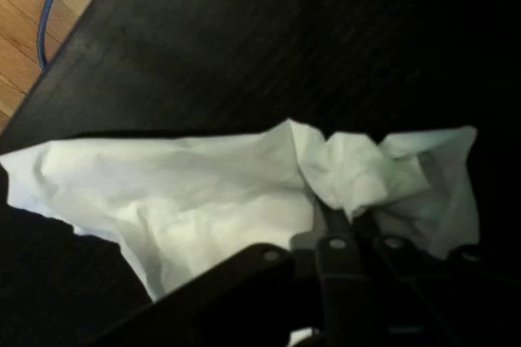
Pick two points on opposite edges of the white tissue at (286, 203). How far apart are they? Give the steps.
Real span ≈ 14.6 cm
Edge pixels: (68, 223), (470, 187)
Apparent span = sqrt((470 - 68)^2 + (223 - 187)^2) = 404 px
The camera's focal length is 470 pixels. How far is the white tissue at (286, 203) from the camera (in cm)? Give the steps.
Distance = focal length * real span / apparent span = 470 * 14.6 / 404 = 17.0 cm
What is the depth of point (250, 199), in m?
0.171
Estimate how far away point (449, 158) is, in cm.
16.0
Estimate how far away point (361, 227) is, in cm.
14.1
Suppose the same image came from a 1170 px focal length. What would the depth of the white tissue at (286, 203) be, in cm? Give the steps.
Distance = focal length * real span / apparent span = 1170 * 14.6 / 404 = 42.3 cm
